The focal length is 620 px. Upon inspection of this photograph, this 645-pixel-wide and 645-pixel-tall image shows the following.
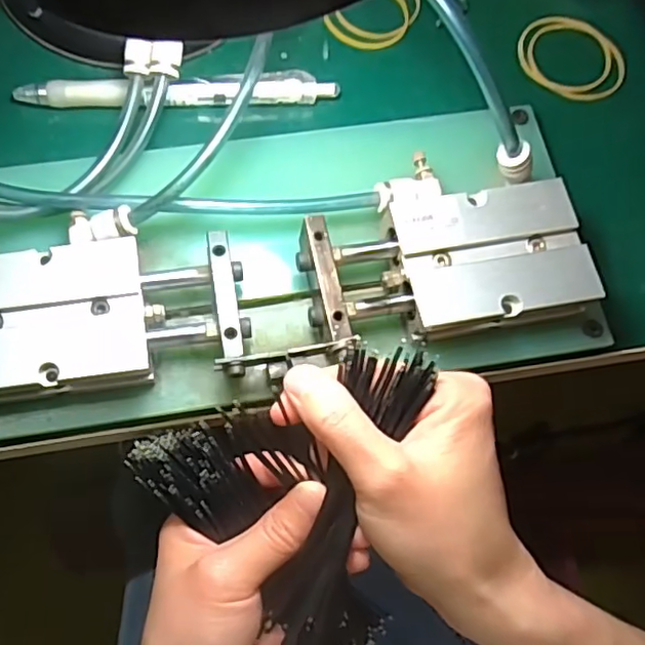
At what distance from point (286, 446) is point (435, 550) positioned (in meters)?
0.069

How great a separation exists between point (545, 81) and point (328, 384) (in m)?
0.204

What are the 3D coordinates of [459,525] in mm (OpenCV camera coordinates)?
(46, 69, 215)

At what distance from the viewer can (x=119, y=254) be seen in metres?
0.236

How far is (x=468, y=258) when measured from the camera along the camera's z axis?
25.8cm

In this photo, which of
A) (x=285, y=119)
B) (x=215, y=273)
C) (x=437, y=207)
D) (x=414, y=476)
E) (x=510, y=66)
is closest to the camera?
(x=414, y=476)

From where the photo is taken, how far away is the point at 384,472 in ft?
0.689

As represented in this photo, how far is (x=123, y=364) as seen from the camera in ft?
0.724

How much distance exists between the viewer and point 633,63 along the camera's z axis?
1.104 feet

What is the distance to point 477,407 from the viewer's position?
0.752ft

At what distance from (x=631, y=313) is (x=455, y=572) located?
150 mm

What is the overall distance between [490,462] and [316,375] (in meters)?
0.069

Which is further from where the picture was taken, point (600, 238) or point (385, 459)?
point (600, 238)

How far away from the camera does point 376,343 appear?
0.859 feet

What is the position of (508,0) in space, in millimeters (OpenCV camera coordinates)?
(94, -165, 344)

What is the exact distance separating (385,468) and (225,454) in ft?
0.224

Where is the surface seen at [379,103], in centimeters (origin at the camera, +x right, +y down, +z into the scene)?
(2.7, -10.6, 31.5)

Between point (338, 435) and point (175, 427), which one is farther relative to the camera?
point (175, 427)

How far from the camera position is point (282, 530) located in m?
0.228

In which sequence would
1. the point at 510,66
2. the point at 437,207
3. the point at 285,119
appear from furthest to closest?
the point at 510,66 > the point at 285,119 > the point at 437,207

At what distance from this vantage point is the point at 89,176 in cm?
25.7

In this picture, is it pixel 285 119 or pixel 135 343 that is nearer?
pixel 135 343

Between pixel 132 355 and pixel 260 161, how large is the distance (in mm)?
114
